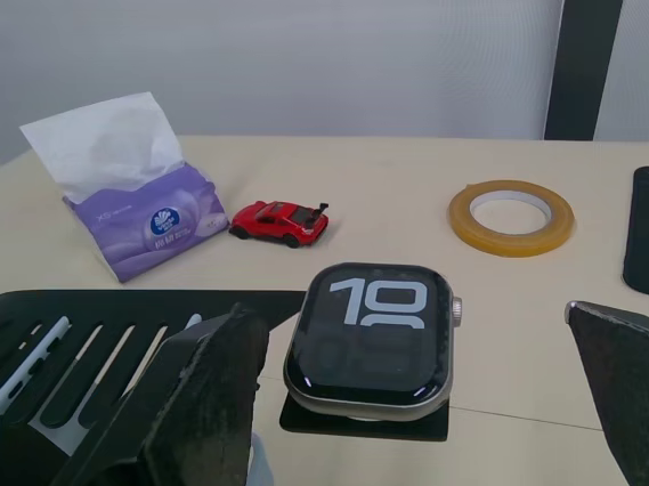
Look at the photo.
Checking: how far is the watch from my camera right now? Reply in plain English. Maybe 9.9 centimetres.
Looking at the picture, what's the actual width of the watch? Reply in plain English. 3.6 centimetres wide.
